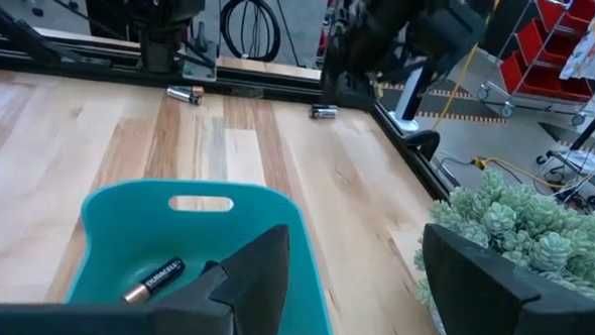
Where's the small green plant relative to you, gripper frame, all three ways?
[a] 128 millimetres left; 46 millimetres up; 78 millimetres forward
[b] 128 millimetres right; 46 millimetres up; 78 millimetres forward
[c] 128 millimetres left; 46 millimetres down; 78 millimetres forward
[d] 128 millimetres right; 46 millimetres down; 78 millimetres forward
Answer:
d
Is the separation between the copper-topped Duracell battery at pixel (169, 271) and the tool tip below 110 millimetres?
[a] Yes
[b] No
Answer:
b
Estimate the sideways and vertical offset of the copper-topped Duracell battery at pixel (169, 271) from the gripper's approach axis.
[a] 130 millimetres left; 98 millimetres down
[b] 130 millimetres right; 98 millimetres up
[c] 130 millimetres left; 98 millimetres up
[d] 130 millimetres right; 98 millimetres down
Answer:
a
